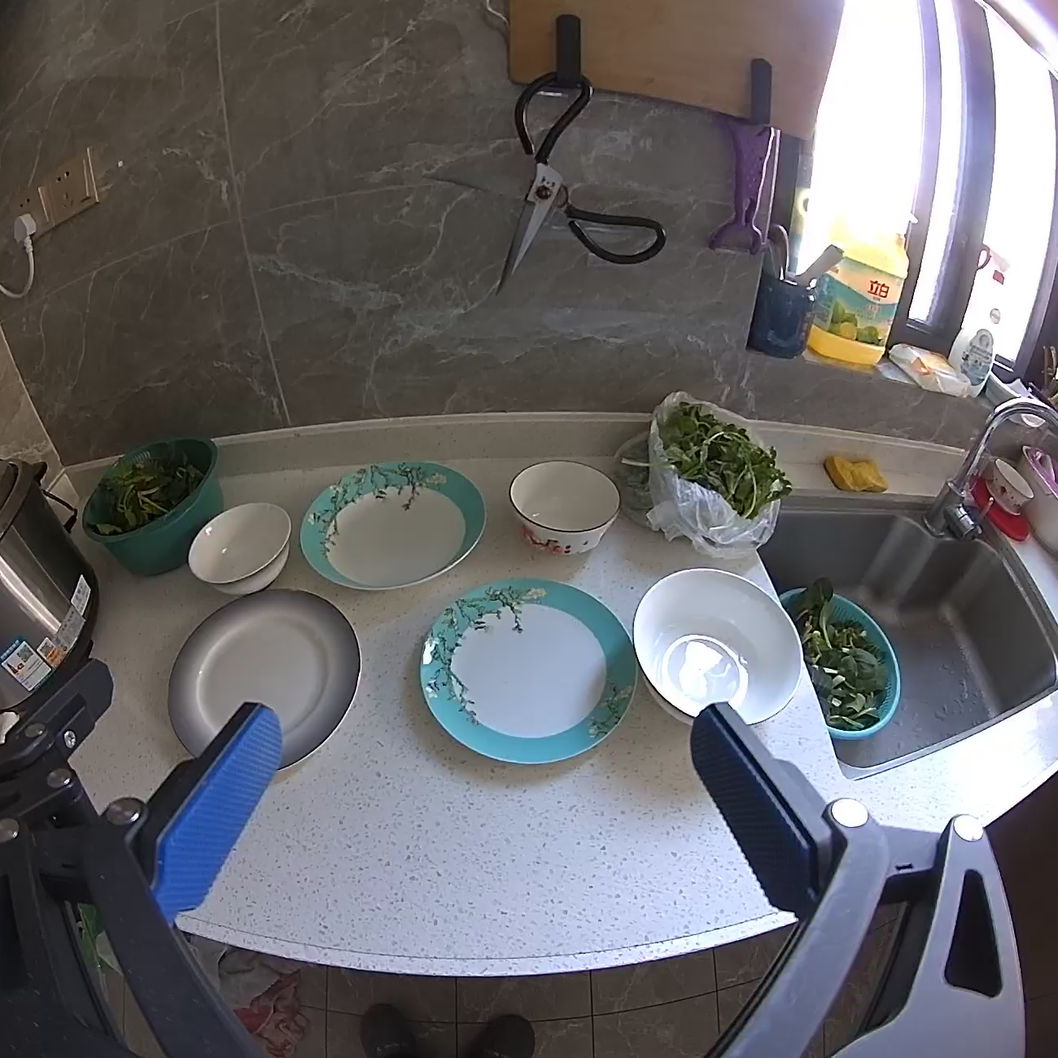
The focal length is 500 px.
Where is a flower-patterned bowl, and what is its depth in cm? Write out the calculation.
Location: (565, 505)
Opposite edges: (512, 508), (619, 508)
Size in pixels = 619 − 512 = 107 px
Real size ≈ 11.2 cm
Depth = focal length × real size ÷ size in pixels = 500 × 11.2 ÷ 107 = 52.3 cm
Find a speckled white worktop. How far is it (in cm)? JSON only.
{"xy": [483, 831], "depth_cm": 33.1}
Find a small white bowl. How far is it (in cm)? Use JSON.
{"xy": [239, 544], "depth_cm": 50.0}
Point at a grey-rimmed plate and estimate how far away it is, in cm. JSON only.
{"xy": [265, 668], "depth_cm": 42.6}
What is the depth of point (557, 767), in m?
0.366
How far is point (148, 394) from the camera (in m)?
0.538
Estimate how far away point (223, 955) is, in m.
0.265
